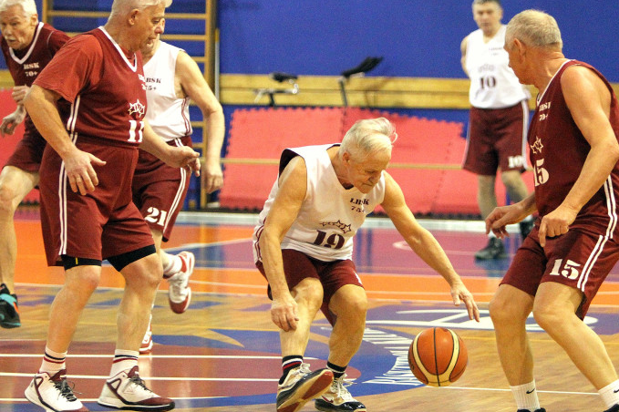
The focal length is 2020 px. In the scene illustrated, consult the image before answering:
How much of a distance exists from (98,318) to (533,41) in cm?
552

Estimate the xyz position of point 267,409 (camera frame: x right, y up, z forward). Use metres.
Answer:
(-0.17, -0.80, 7.98)

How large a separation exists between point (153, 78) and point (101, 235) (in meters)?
2.65

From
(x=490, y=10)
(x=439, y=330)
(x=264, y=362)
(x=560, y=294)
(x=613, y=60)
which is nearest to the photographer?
(x=560, y=294)

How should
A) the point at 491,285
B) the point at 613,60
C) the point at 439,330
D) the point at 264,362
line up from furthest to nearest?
1. the point at 613,60
2. the point at 491,285
3. the point at 264,362
4. the point at 439,330

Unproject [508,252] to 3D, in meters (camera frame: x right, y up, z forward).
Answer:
(1.91, -0.45, 19.42)

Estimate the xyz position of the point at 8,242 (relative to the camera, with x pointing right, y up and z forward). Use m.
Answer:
(-1.71, -0.21, 11.52)

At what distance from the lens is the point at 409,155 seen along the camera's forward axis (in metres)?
26.0

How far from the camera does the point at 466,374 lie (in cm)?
939

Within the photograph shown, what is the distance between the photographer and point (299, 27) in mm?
27606

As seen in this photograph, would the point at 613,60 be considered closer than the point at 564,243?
No

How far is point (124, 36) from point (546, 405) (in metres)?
2.26

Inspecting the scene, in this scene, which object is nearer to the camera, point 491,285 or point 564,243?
point 564,243

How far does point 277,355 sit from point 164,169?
126 cm

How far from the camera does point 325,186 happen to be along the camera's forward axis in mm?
7965

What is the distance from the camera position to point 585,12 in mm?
25767

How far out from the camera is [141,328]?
826cm

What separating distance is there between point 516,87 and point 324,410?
1057 cm

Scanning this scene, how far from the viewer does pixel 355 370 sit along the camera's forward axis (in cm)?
951

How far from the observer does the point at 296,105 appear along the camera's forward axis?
89.6 ft

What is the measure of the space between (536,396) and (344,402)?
3.46 ft

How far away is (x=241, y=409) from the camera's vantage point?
7.94 metres

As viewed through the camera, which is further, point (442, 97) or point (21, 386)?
point (442, 97)
